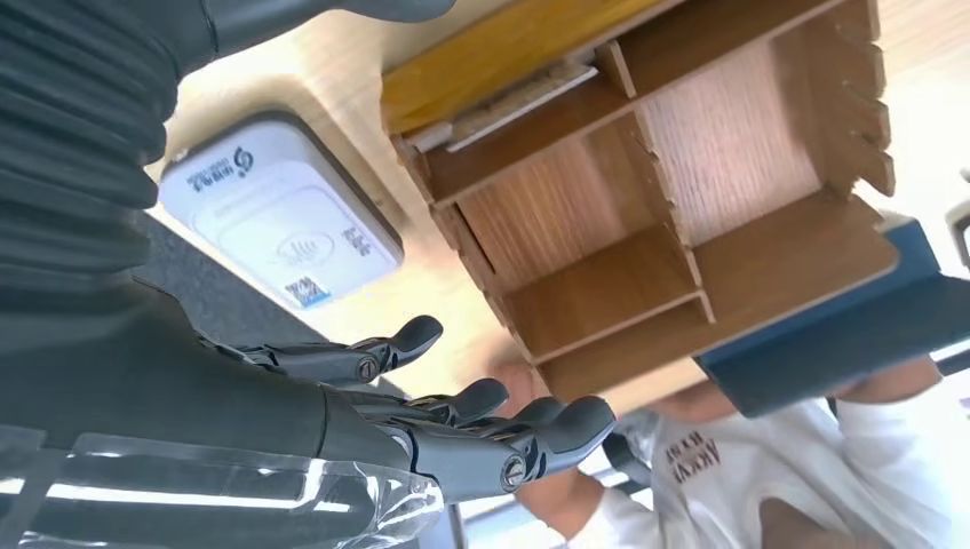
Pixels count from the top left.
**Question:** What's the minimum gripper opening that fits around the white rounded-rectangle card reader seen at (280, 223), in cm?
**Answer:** around 9.1 cm

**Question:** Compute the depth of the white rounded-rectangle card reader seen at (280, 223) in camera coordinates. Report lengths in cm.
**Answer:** around 28.7 cm

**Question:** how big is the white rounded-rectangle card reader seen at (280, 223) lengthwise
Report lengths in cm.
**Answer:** around 12.8 cm

